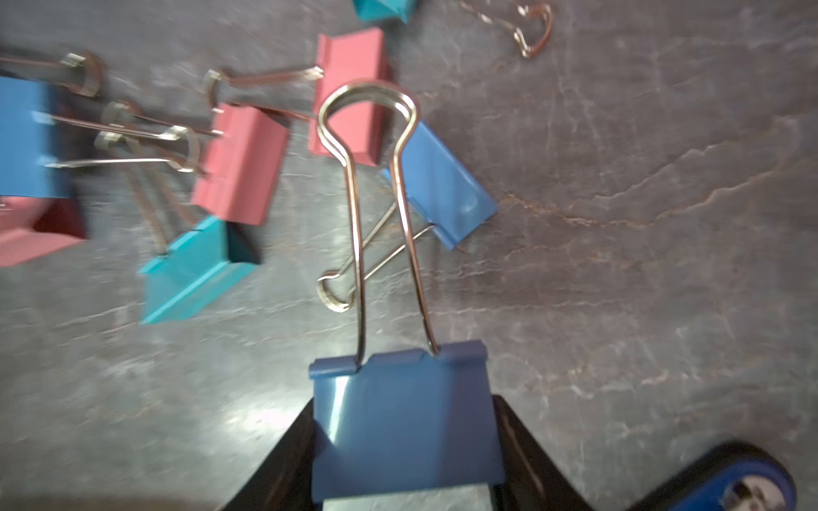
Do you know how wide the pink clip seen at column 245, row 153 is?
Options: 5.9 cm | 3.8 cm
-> 3.8 cm
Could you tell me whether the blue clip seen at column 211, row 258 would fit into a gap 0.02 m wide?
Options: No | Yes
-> No
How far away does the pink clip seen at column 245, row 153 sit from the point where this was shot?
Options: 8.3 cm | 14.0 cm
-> 14.0 cm
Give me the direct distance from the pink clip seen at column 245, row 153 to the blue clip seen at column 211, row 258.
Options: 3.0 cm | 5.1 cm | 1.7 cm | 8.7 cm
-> 5.1 cm
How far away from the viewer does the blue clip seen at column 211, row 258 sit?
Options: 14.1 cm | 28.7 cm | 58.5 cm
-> 14.1 cm
